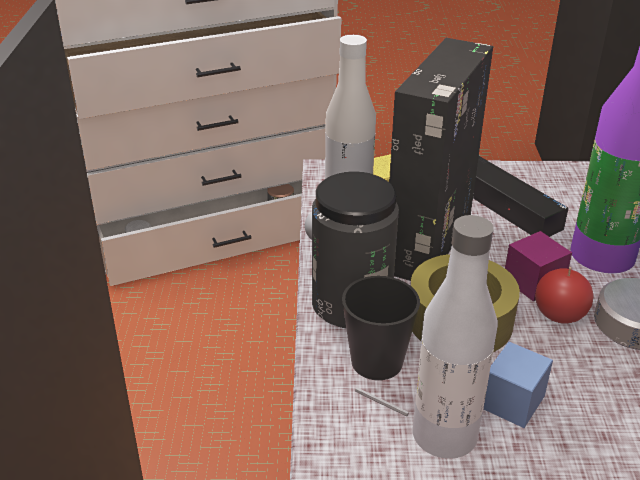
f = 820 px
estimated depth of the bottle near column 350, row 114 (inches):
37.4
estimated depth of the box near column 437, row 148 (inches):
32.7
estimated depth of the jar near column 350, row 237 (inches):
31.4
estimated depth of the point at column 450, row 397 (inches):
27.1
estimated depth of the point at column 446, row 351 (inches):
26.1
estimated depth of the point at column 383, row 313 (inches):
32.7
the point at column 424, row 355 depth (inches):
27.1
